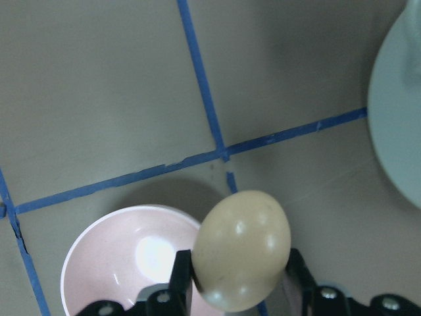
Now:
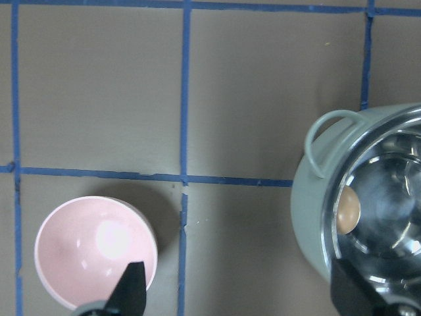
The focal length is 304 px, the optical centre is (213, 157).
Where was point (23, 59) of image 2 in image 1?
out of view
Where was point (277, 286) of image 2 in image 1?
out of view
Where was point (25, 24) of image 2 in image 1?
out of view
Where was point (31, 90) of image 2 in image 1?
out of view
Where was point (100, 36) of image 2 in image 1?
out of view
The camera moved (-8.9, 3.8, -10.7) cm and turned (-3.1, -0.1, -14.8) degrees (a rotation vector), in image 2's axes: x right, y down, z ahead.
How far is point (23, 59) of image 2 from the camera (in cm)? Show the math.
Same point in image 1: out of view, so can't triangulate
Depth ~ 45.4 cm
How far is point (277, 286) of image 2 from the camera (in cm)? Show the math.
Same point in image 1: out of view, so can't triangulate
Depth ~ 49.1 cm
